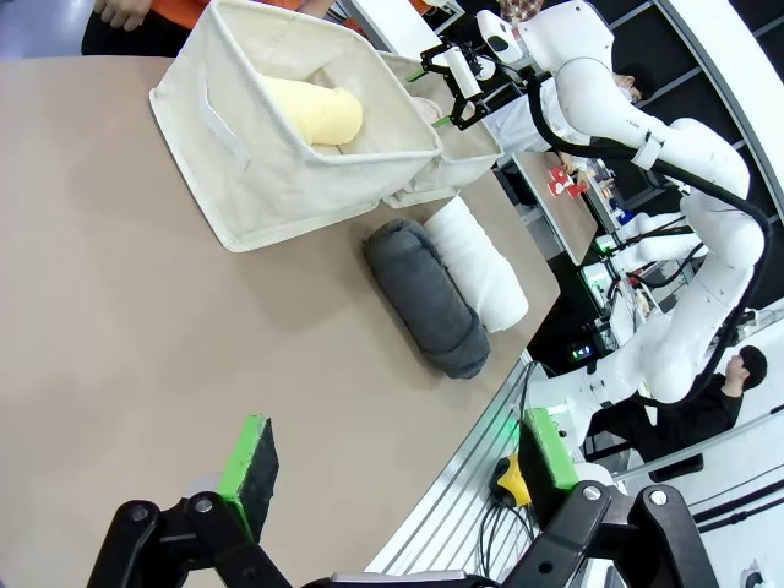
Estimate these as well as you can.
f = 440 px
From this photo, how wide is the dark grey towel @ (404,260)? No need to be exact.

7 centimetres.

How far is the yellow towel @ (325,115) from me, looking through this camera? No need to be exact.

52 centimetres.

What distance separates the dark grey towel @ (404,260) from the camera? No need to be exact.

51 centimetres.

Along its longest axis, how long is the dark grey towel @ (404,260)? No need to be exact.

21 centimetres.

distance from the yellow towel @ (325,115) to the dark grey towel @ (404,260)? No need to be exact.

21 centimetres.

